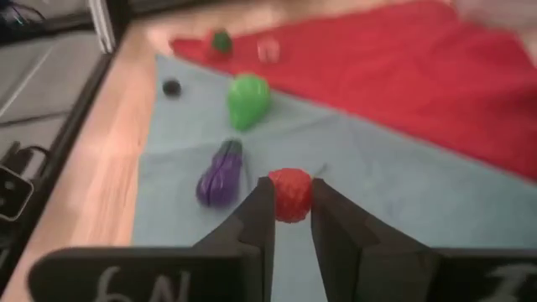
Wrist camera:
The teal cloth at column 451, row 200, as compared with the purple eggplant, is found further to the right in the image.
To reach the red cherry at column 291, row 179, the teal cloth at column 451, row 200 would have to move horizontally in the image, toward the left.
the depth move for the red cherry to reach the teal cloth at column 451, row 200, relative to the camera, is farther
